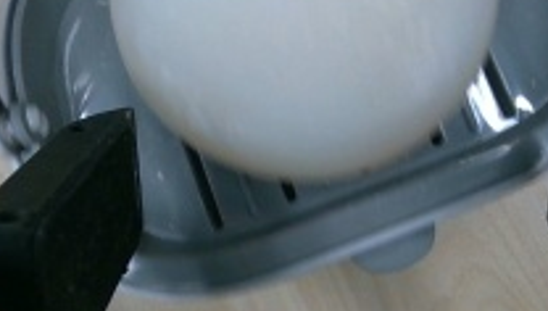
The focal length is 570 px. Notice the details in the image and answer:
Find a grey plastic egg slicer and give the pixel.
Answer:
[267,249]

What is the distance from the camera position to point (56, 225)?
0.068 meters

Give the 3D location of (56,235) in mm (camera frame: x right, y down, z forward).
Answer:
(-25, 9, 68)

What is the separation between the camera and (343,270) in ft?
0.568

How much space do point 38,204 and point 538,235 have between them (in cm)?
15.1

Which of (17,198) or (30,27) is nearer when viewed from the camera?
(17,198)

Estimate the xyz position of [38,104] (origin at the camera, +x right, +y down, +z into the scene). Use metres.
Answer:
(-0.045, -0.010, 0.111)

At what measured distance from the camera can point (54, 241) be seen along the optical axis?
67mm

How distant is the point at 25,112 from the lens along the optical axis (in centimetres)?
10.4

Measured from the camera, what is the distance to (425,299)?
6.91 inches

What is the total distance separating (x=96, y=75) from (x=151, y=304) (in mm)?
78

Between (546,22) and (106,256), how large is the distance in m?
0.105

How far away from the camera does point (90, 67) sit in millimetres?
125

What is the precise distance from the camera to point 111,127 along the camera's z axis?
0.286 feet

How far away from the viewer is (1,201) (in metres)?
0.069

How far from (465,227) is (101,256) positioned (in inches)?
4.78
